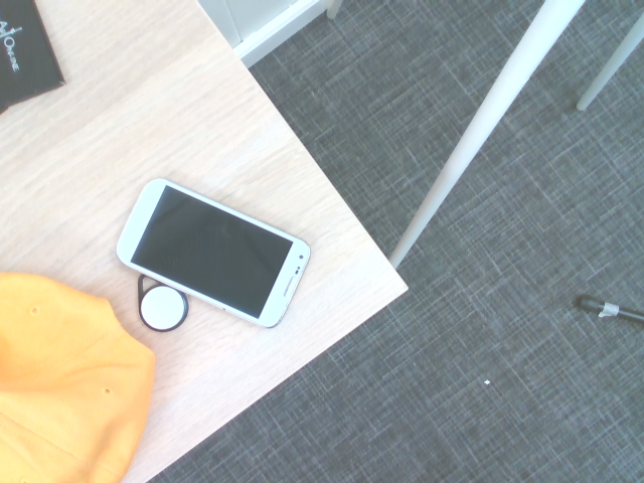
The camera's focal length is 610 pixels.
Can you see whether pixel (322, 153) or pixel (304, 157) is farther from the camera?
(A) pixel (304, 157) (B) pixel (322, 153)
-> B
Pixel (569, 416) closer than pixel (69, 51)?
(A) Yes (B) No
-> B
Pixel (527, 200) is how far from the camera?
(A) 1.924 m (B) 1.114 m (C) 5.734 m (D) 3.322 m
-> B
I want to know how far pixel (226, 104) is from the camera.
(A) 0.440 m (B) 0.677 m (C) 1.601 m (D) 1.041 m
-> A
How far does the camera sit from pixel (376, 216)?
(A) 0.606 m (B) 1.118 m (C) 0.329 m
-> B
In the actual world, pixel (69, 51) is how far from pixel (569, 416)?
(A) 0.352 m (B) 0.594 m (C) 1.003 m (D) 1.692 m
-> C
